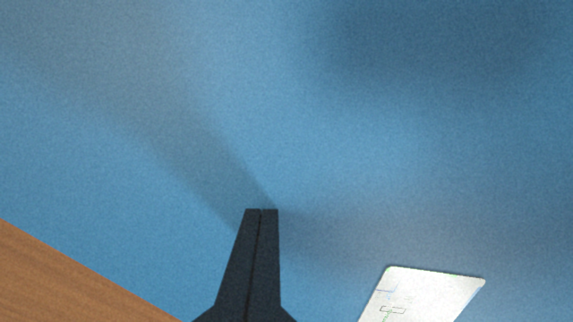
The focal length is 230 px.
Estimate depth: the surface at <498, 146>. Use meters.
The camera sees the surface at <498, 146> at a depth of 0.089 m.
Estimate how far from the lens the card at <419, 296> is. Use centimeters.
Along the camera's viewing axis, the card at <419, 296> is 12.8 cm out.
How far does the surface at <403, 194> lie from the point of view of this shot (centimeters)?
The surface at <403, 194> has a depth from the camera of 9.9 cm.
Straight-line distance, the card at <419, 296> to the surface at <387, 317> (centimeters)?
As the crow flies, the card at <419, 296> to the surface at <387, 317> is 2.4 cm.
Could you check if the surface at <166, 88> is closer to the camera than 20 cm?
yes
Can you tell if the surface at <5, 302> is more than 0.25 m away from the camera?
no
